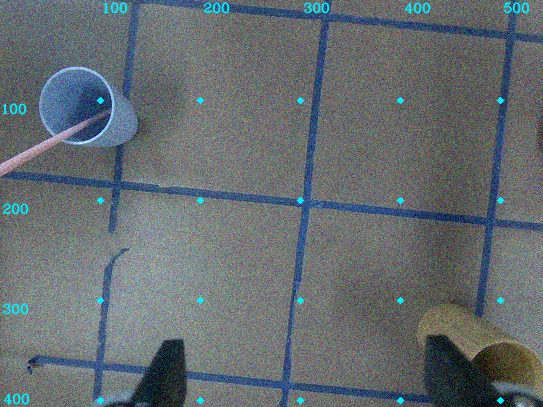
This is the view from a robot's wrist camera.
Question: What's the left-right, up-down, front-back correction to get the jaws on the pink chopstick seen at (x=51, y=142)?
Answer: Move the gripper 22.6 centimeters left, 9.1 centimeters up and 23.0 centimeters forward.

